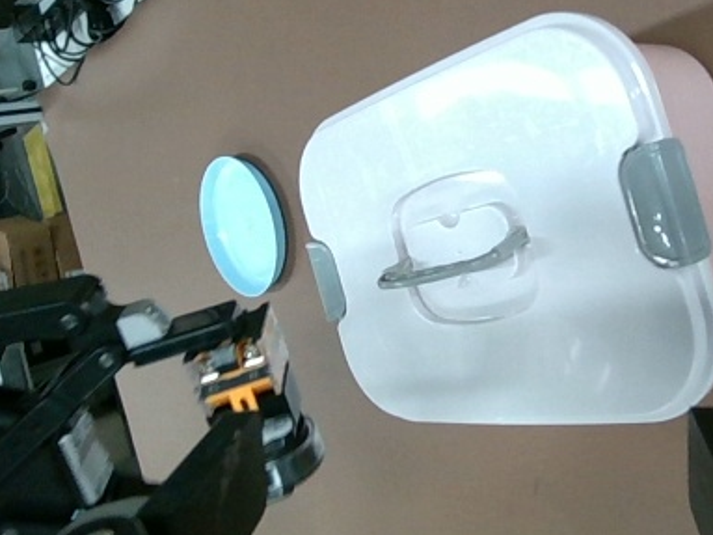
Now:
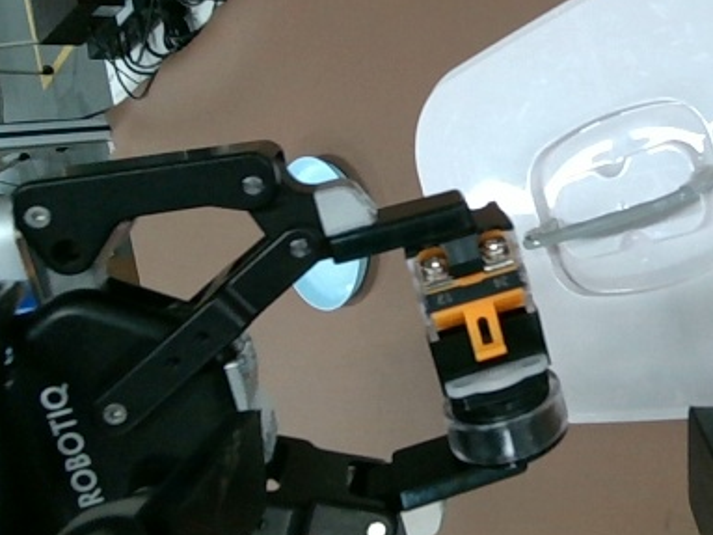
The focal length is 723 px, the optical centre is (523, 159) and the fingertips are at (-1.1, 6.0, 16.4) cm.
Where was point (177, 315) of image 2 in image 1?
[23, 407]
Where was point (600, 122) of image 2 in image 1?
[440, 181]
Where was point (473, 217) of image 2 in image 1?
[236, 328]
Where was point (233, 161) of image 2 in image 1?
[53, 307]
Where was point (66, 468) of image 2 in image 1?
out of view
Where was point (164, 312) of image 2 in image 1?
[14, 405]
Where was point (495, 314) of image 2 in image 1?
[252, 395]
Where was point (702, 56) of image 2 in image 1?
[512, 139]
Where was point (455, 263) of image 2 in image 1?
[220, 364]
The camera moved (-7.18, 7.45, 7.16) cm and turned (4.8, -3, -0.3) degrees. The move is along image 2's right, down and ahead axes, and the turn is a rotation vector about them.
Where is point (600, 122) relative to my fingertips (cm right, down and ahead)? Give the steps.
In image 1: (440, 181)
Lens distortion: small
With the camera's turn undone = (440, 181) rotated by (-4.8, 3, 0.3) degrees = (478, 241)
Parallax in x = 478 - 600 = -122 px
Pixels from centre = 478 - 523 = -45 px
Depth = (focal length * move right - pixels from centre * move ahead) / parallax = (723 * (-7.18) - (-45) * 7.16) / (-122) = (-5191.14 - (-322.2)) / (-122) = -4868.94 / (-122) = 39.9 cm
Right of the camera = (x - centre x) * depth / focal length = (600 - 523) * 39.9 / 723 = 4.2 cm
Down from the camera = (y - centre y) * depth / focal length = (122 - 159) * 39.9 / 723 = -2.0 cm
From the fingertips = (right, down, depth) - fingertips = (4.2, -2.0, 39.9) - (-1.1, 6.0, 16.4) = (5.3, -8.0, 23.5) cm
If I closed now, would that point be between the fingertips? no
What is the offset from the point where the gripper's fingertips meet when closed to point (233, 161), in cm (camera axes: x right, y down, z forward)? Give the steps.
In image 1: (53, 307)
Lens distortion: small
With the camera's turn undone = (53, 307) rotated by (-4.8, 3, 0.3) degrees = (95, 363)
Parallax in y = 363 - 161 = 202 px
Pixels from centre = 363 - 159 = 204 px
Depth = (focal length * move down - pixels from centre * move ahead) / parallax = (723 * 7.45 - 204 * 7.16) / 202 = (5386.35 - 1460.64) / 202 = 3925.71 / 202 = 19.4 cm
Right of the camera = (x - centre x) * depth / focal length = (233 - 523) * 19.4 / 723 = -7.8 cm
Down from the camera = (y - centre y) * depth / focal length = (161 - 159) * 19.4 / 723 = 0.1 cm
From the fingertips = (right, down, depth) - fingertips = (-7.8, 0.1, 19.4) - (-1.1, 6.0, 16.4) = (-6.7, -5.9, 3.0) cm
If I closed now, would that point be between the fingertips? no
